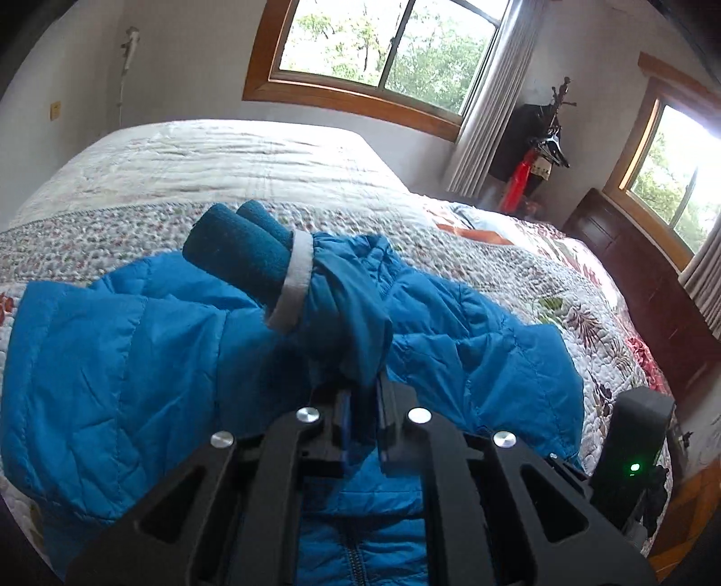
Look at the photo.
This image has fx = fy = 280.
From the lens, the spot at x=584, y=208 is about 173.0 centimeters away.
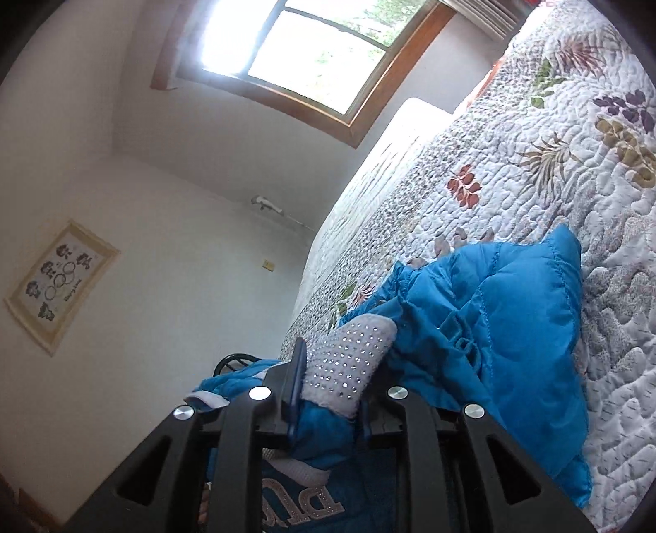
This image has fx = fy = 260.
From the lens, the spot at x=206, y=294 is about 158.3 centimeters away.
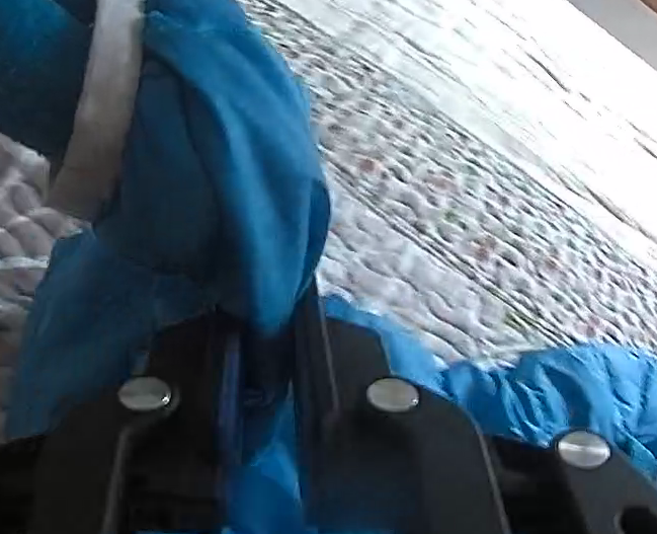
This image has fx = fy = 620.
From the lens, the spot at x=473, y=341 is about 40.9 centimeters away.
